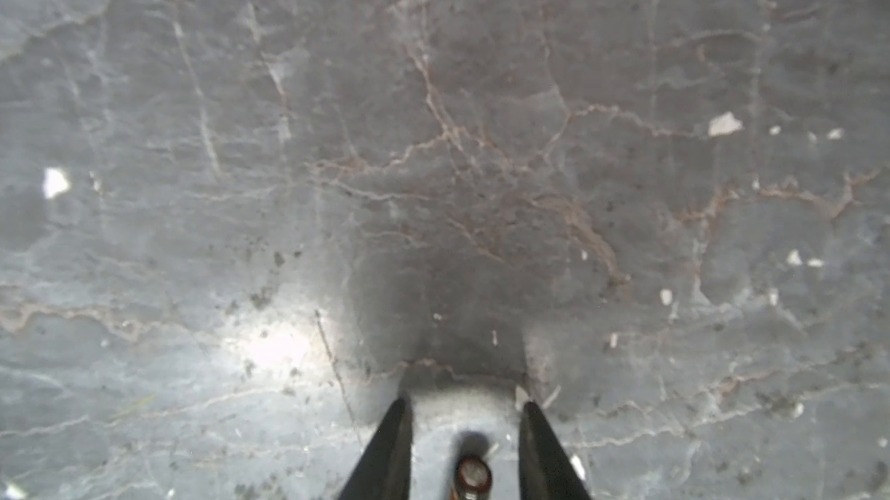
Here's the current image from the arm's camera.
how much do i slide the jaws over and up or down so they're lined up on the battery
Report lengths in metres. Answer in a sentence.
The offset is 0.002 m to the right and 0.016 m down.

